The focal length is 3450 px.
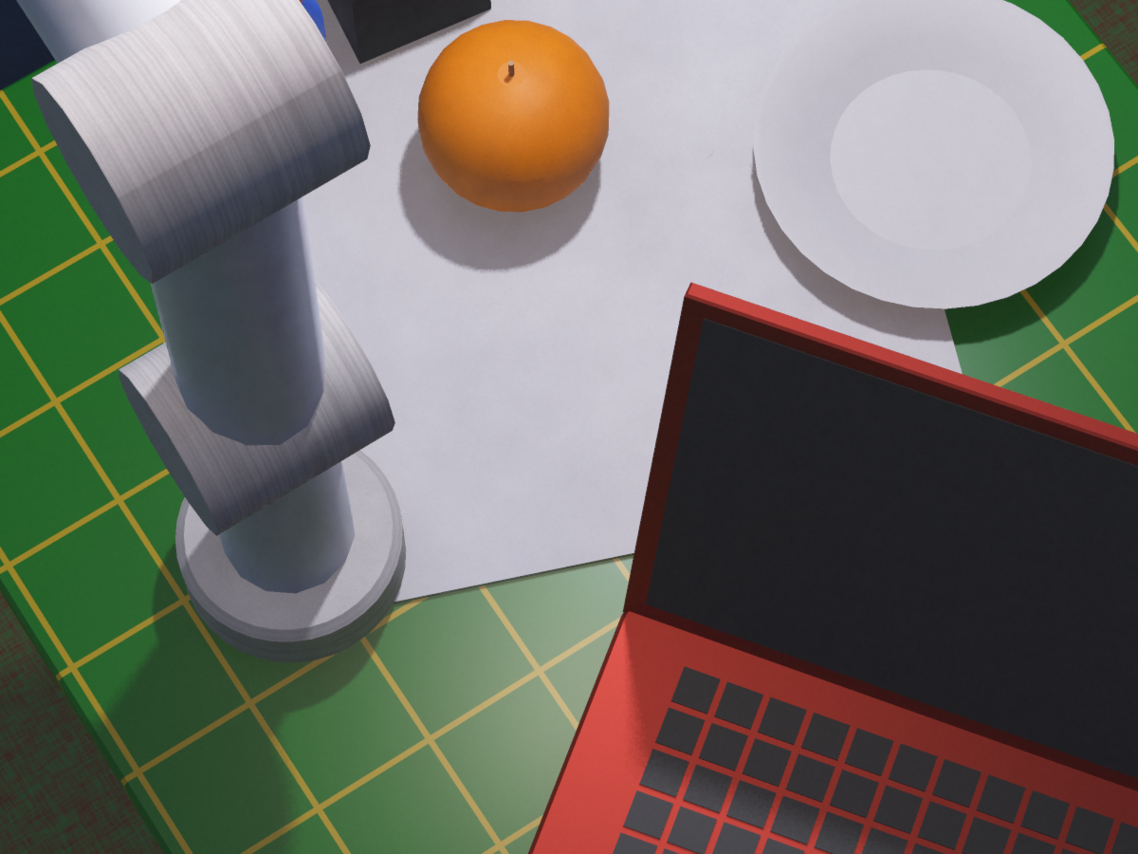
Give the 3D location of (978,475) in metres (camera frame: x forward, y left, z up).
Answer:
(1.310, -0.155, -0.019)

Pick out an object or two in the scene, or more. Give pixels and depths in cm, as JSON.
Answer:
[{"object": "plate", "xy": [933, 149], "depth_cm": 153.4}]

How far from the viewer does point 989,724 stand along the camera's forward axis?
1418 mm

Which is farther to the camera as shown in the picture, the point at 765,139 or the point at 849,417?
the point at 765,139

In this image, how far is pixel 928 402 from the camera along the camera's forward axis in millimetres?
1290

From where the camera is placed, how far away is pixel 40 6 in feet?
3.528

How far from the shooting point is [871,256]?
4.945 feet

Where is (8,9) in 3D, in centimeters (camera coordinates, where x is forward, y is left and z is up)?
(221.4, 35.9, 26.7)

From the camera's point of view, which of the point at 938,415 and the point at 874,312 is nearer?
the point at 938,415

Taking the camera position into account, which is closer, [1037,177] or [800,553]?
[800,553]

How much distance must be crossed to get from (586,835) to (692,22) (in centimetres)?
38.4

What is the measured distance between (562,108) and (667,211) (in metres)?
0.085

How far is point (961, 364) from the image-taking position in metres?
1.502

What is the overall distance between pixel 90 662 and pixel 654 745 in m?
0.241

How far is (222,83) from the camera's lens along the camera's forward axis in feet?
3.393

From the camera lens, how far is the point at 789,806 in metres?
1.415

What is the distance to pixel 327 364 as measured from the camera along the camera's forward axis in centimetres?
127.5

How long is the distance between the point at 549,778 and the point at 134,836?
3.346ft
